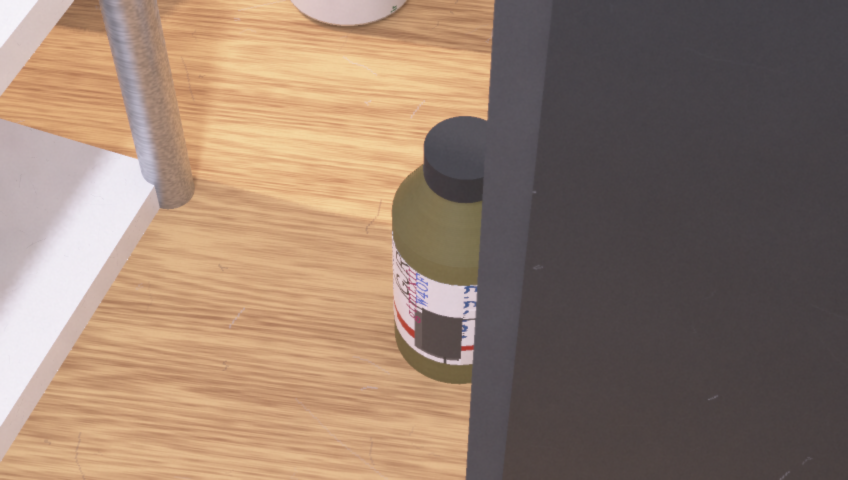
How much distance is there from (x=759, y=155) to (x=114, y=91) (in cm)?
47.8

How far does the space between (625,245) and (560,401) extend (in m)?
0.059

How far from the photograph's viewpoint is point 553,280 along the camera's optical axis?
10.48 inches

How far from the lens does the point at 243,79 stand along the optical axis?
662 millimetres

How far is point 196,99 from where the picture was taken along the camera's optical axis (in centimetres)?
65.4

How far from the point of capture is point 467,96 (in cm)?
65.6

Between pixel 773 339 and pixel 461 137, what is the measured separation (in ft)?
0.747

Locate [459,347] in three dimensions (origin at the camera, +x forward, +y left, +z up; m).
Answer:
(0.536, -0.014, -0.042)

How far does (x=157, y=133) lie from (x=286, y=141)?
8.1 centimetres

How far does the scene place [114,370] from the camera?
56.1cm

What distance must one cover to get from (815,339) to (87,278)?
0.371 meters

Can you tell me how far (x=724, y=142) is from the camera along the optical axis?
0.229 m

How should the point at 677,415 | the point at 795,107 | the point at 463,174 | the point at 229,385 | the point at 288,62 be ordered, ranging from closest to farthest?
1. the point at 795,107
2. the point at 677,415
3. the point at 463,174
4. the point at 229,385
5. the point at 288,62

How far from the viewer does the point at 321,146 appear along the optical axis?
63.6 cm

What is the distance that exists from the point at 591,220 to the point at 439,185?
0.232 m

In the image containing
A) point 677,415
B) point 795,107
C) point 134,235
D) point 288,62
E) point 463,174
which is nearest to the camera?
point 795,107

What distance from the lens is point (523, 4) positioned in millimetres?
211

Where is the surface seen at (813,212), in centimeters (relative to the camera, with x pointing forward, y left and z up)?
(23.9, -6.8, 0.5)

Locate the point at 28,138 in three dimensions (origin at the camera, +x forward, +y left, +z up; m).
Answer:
(0.617, 0.179, 0.046)

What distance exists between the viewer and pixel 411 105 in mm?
652

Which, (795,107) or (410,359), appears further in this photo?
(410,359)

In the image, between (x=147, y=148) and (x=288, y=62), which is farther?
(x=288, y=62)
